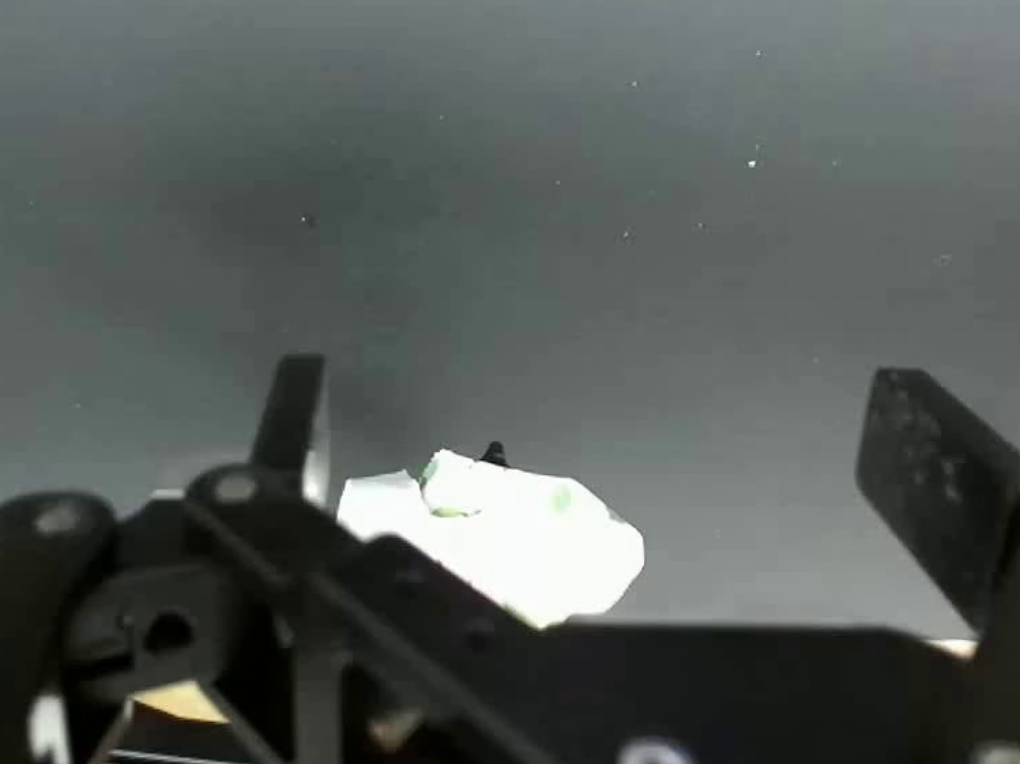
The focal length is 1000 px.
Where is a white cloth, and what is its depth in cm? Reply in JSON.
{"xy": [507, 524], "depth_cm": 41.1}
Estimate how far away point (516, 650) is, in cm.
8.4
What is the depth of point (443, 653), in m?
0.083
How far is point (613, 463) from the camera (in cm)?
70.7
